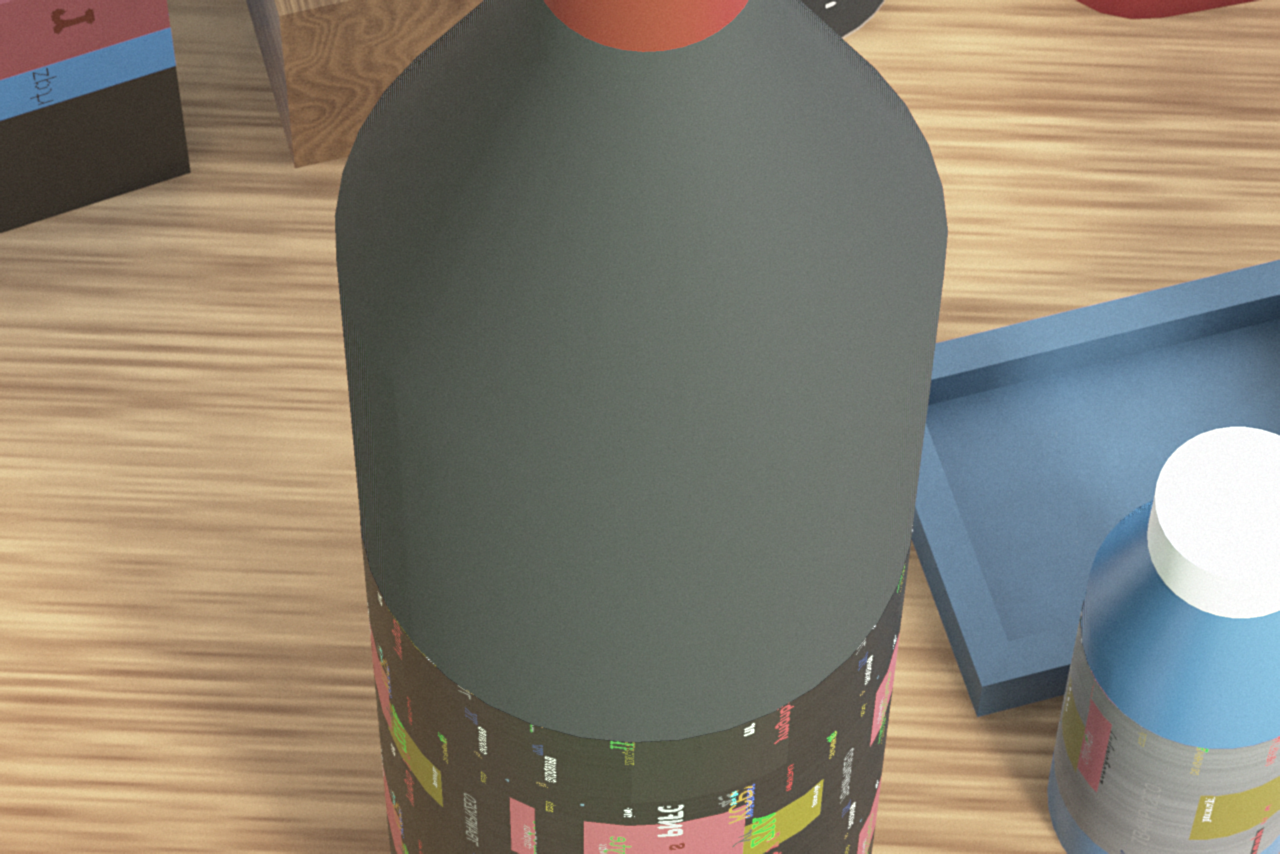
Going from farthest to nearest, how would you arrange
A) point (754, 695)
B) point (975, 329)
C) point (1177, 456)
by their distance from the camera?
point (975, 329), point (1177, 456), point (754, 695)

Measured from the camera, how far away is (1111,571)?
2.513ft

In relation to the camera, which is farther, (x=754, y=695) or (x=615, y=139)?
(x=754, y=695)

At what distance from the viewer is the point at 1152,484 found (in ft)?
2.861

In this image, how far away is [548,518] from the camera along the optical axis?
0.617 meters

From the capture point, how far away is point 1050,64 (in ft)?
3.046

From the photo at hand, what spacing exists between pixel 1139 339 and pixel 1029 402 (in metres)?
0.026

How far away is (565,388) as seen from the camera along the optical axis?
59.9 centimetres

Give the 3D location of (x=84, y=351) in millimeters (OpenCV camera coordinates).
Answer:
(-113, -15, 889)

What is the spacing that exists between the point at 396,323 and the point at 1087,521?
286 millimetres

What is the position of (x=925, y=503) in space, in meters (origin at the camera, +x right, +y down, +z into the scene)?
(0.056, 0.015, 0.858)

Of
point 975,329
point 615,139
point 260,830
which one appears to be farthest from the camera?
point 975,329

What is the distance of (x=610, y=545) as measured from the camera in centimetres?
62.0

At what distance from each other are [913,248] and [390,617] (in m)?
0.117

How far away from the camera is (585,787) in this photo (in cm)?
68.7

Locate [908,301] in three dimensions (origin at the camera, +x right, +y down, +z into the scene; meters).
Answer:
(0.038, -0.018, 0.615)

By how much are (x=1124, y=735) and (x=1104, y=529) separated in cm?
9.5

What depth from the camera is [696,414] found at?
1.968 feet

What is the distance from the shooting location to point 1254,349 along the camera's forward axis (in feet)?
2.915

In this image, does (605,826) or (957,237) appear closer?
(605,826)

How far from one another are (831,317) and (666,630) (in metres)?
0.063

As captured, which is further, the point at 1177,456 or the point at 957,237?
the point at 957,237

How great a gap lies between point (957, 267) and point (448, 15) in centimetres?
11.7
